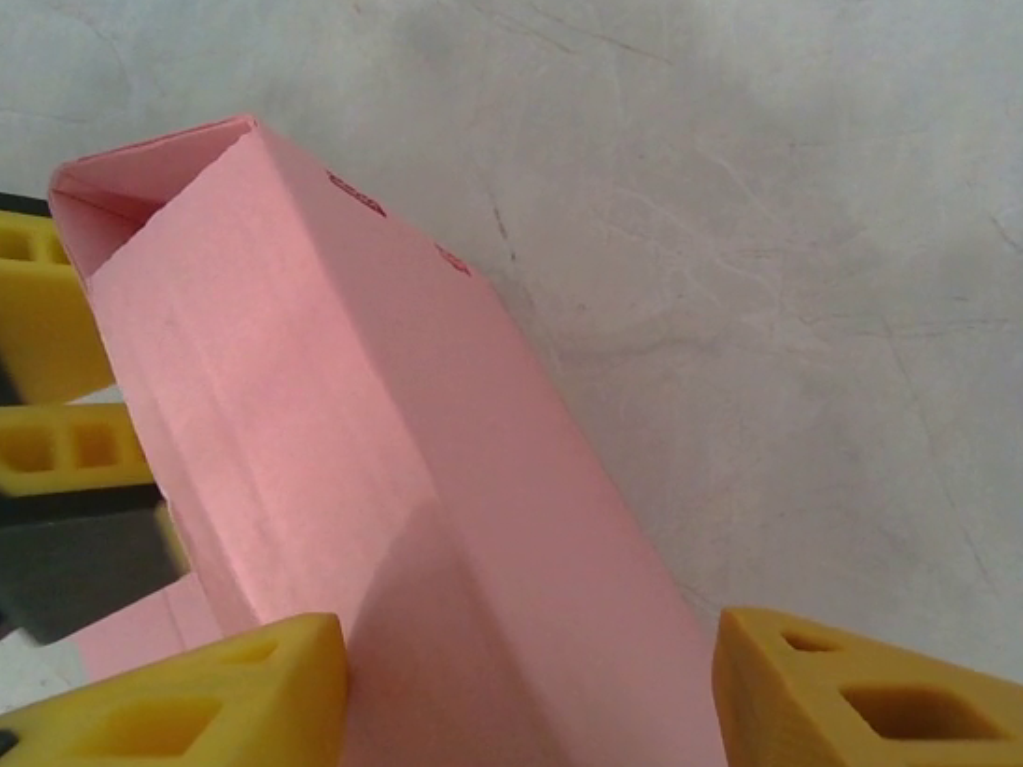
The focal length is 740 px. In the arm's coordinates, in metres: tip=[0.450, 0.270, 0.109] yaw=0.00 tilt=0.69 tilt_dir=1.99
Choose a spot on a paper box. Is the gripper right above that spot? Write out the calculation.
Paper box: at (350, 458)
Where the gripper would land: (543, 642)
Error right in the image ≈ -0.025 m
Error up in the image ≈ 0.025 m
Image right, in the arm's axes = (cos(yaw), sin(yaw)) = (cos(0.00), sin(0.00)) = (1.000, 0.000)
Image up, in the arm's axes = (-sin(yaw), cos(yaw)) = (0.000, 1.000)
Move = error right * image right + error up * image up = -0.025 * (1.000, 0.000) + 0.025 * (0.000, 1.000) = (-0.025, 0.025) m
Goal = tip + move = (0.450, 0.270) + (-0.025, 0.025) = (0.425, 0.295) m
Length of the move = sqrt((-0.025)^2 + 0.025^2) = 0.035 m
Lined up (within 0.02 m)? 0.035 >= 0.02, so no
